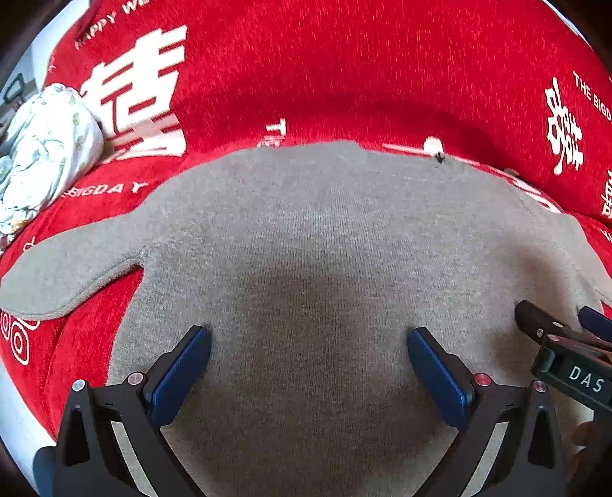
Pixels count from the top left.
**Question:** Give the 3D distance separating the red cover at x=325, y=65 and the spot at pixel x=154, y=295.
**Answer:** about 0.325 m

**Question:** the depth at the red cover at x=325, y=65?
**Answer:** about 0.233 m

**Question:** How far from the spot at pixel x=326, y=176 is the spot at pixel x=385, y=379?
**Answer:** about 0.171 m

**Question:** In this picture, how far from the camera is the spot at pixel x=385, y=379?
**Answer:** about 0.093 m

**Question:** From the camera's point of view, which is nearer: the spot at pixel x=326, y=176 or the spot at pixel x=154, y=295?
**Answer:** the spot at pixel x=154, y=295

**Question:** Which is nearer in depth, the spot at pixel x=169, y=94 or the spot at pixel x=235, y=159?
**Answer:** the spot at pixel x=235, y=159

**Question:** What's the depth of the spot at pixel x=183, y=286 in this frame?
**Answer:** about 0.119 m

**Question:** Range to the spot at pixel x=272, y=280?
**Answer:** about 0.127 m

